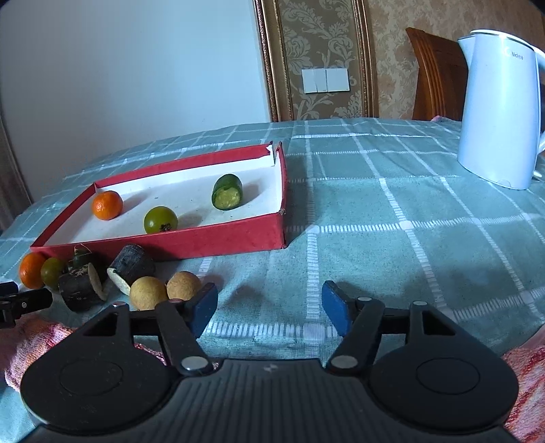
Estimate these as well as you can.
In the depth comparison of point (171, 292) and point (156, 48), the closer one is point (171, 292).
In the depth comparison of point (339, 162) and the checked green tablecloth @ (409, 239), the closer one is the checked green tablecloth @ (409, 239).
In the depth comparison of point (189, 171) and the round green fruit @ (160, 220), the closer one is the round green fruit @ (160, 220).
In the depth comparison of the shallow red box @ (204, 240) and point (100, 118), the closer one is the shallow red box @ (204, 240).
